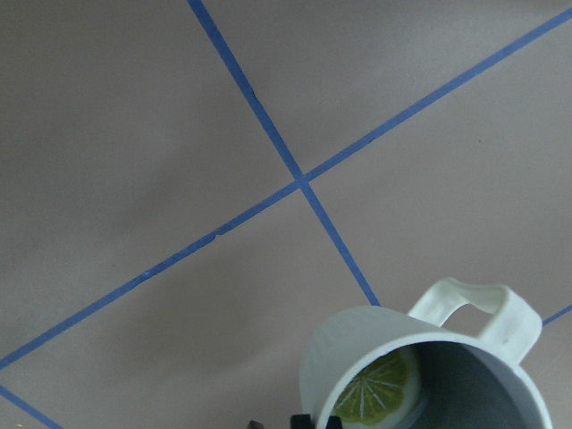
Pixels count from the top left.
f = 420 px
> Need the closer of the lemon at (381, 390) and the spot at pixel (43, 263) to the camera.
The lemon at (381, 390).
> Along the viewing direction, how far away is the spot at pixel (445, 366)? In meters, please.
0.225 meters.
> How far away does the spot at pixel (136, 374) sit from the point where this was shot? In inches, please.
18.6 inches.
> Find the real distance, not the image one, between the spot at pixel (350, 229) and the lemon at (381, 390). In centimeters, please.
23.8 centimeters.
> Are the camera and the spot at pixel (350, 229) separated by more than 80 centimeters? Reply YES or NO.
NO.
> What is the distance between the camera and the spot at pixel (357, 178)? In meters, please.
0.430 meters.
